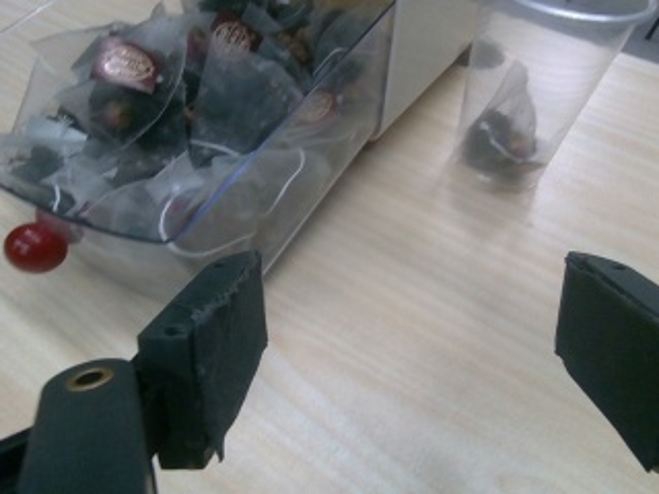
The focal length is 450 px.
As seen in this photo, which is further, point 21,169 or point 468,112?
point 468,112

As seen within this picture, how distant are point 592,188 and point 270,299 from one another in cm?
17.9

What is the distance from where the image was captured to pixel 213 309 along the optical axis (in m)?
0.075

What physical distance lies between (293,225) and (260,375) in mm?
60

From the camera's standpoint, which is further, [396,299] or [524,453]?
[396,299]

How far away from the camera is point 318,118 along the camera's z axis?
0.534 feet

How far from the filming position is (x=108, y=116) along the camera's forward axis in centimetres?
16.6

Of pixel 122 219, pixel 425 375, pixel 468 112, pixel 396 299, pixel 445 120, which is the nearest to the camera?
pixel 122 219

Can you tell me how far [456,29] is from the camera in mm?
245

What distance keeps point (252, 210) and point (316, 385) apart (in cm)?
6.6

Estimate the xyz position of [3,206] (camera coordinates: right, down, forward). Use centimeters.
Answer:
(-14.5, -1.8, 21.3)

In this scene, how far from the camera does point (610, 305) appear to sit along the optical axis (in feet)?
0.249

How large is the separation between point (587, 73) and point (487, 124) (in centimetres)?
4.7

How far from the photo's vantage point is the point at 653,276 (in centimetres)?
19.3

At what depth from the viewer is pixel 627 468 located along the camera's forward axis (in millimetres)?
144

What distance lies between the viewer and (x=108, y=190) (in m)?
0.168

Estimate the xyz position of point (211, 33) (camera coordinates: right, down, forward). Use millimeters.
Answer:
(-49, -89, 190)

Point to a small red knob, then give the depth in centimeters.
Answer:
(33,248), 15.4 centimeters
